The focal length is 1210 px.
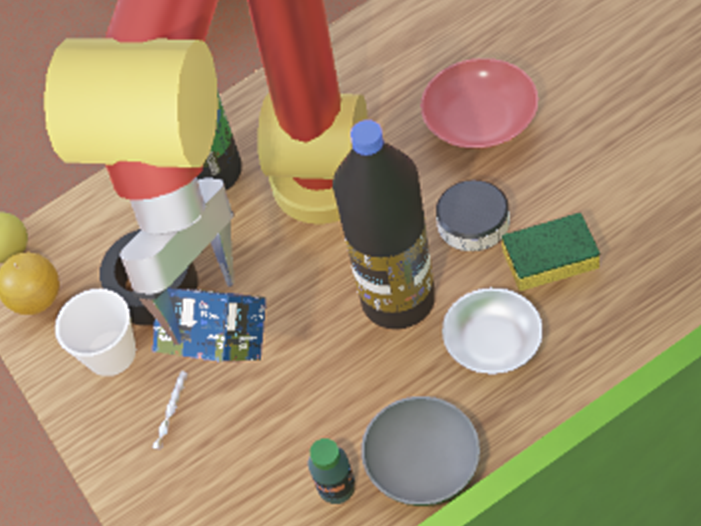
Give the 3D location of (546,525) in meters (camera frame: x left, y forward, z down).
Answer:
(-0.165, 1.054, 0.222)

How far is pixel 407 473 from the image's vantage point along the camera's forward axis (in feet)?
4.33

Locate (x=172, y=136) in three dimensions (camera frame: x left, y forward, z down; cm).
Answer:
(13.8, 93.4, -9.9)

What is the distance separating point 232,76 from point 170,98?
203.5cm

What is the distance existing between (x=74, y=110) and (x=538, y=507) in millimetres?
492

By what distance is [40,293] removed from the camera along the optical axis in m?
1.45

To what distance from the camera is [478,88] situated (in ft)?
5.21

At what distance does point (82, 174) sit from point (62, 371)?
1.45 metres

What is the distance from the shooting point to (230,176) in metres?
1.55

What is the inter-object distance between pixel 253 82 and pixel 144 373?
1.497 feet

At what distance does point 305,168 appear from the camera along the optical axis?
56.80 inches

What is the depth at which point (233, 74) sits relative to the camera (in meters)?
2.93

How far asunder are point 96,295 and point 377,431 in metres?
0.37

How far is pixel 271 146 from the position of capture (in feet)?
4.70

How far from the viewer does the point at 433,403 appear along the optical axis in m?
1.33

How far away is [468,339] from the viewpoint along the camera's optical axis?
1.40 meters

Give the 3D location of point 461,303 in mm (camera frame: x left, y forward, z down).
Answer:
(-124, 1402, 46)
